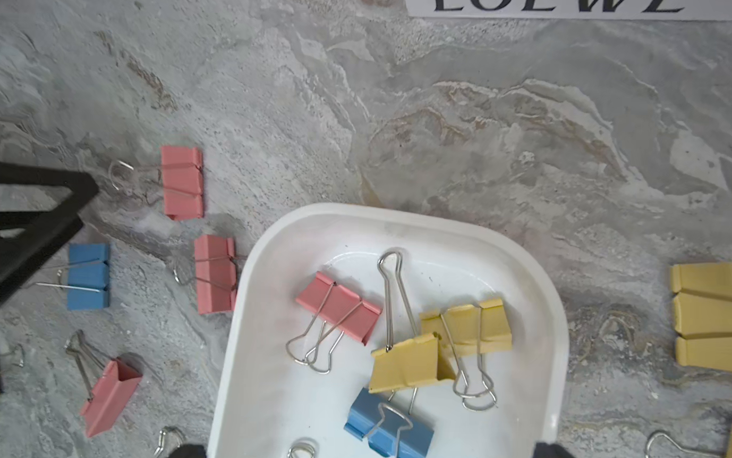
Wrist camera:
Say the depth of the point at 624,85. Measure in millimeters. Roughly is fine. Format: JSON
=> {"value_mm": 217}
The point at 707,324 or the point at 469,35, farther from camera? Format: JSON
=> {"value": "point at 469,35"}
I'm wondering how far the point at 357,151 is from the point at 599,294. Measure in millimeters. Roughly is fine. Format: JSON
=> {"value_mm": 175}
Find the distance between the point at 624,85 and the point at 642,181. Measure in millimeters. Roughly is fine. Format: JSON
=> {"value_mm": 55}
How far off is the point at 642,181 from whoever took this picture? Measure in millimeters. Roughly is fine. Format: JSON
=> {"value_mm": 206}
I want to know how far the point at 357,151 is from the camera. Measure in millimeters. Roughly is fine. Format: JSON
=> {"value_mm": 257}
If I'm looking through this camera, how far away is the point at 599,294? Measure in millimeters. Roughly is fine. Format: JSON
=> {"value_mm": 203}
